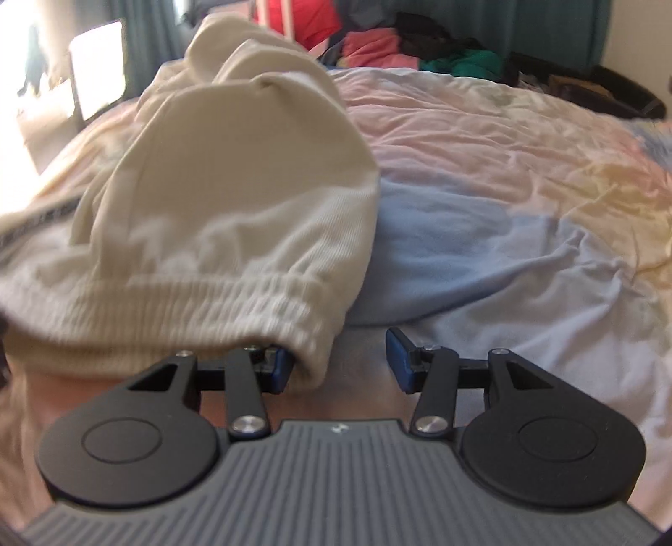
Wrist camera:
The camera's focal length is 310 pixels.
**I need to know which of the red bag at 303,16 and the garment at 235,189 is farther from the camera.**
The red bag.

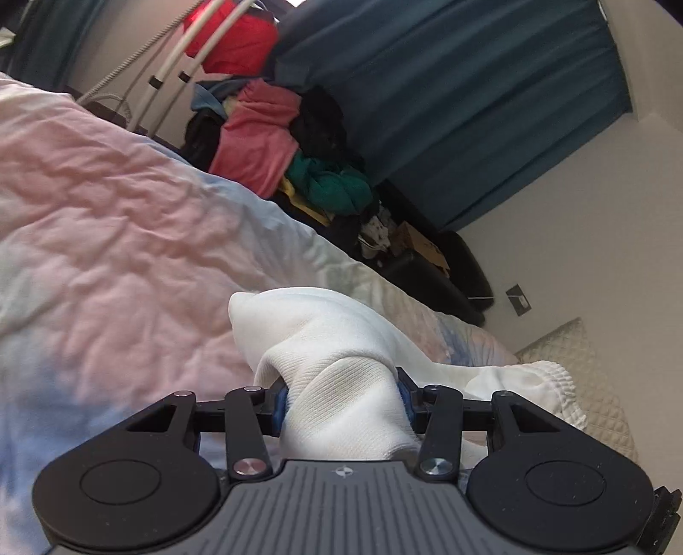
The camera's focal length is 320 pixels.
**I need to know which of the pastel bedspread at 106,222 and the tiny round crosshair-style emblem at 340,472 is farther from the camera.**
The pastel bedspread.

